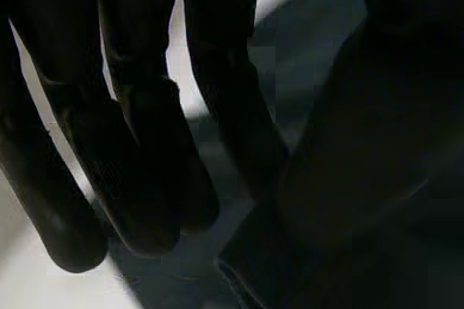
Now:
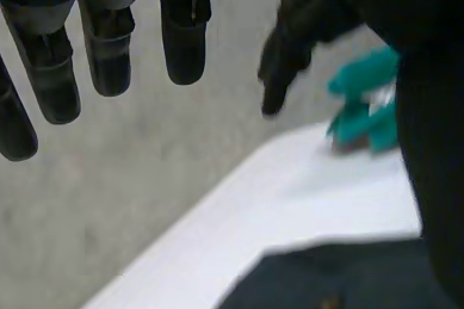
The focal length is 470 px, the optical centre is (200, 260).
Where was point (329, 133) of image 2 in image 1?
out of view
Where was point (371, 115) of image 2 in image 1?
out of view
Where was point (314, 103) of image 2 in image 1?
out of view
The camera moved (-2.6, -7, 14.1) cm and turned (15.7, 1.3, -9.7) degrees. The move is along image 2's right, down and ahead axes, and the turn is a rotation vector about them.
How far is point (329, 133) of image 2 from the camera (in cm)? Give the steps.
Same point in image 1: out of view, so can't triangulate
Depth by eye ≈ 63.9 cm
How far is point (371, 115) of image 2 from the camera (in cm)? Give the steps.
Same point in image 1: out of view, so can't triangulate
Depth by eye ≈ 57.2 cm
